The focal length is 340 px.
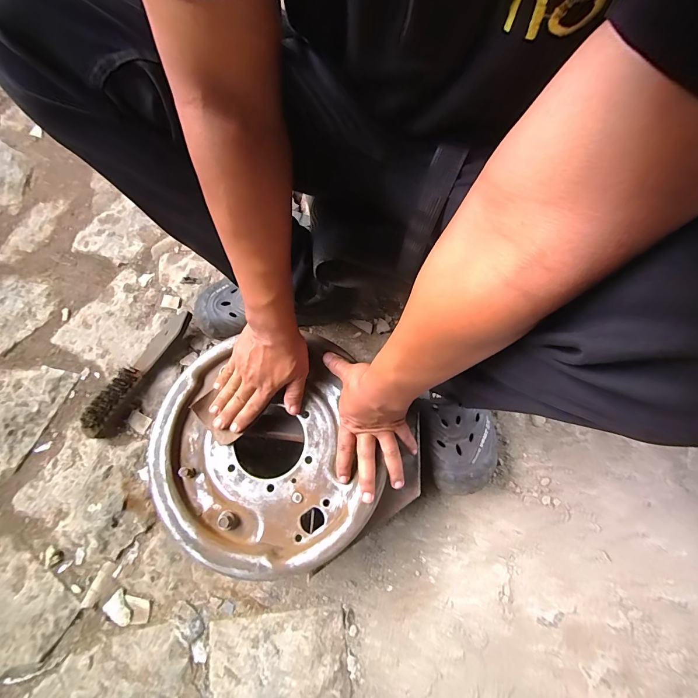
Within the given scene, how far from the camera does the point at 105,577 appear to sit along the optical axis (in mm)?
474

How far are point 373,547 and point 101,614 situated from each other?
37.5 centimetres

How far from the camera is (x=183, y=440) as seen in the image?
44.7 cm

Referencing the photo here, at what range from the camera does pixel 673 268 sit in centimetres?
14.8

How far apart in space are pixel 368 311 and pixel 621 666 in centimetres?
58.3

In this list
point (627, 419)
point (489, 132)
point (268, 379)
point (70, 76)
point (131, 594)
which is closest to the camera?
point (627, 419)

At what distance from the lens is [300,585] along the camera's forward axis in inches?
18.54

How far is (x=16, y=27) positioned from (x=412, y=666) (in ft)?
2.40

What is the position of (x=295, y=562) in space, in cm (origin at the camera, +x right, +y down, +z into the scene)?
(-6.1, 24.1, 38.7)

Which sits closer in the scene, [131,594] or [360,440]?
[360,440]

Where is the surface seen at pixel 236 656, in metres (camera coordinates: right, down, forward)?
(-0.141, 0.384, 0.430)

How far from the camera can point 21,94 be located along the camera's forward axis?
0.883 feet

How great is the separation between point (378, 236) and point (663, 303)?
0.29 metres

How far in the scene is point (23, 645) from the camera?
0.43 metres

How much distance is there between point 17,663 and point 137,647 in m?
0.14

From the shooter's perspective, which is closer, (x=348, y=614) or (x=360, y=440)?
(x=360, y=440)

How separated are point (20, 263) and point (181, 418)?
49.8 centimetres

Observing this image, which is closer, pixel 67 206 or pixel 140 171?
pixel 140 171

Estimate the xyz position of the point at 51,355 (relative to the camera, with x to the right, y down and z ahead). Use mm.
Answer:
(-499, 10, 577)

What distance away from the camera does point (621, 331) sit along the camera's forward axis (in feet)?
0.53

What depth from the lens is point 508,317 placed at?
0.18 m

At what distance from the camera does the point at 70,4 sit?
247 millimetres

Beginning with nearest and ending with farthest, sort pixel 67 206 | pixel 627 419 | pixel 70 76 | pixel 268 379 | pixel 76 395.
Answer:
pixel 627 419, pixel 70 76, pixel 268 379, pixel 76 395, pixel 67 206
